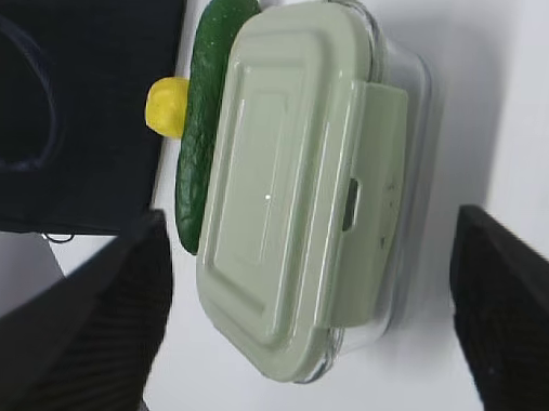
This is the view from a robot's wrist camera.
### What's the image-vertical offset of the cucumber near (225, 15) from the gripper's line in the wrist camera in centimetres?
up 0.2 centimeters

### Test item: indicate whether the cucumber is located left or right of the gripper.
left

### How far off is the cucumber from whoever took this picture in centimetres?
33.1 centimeters

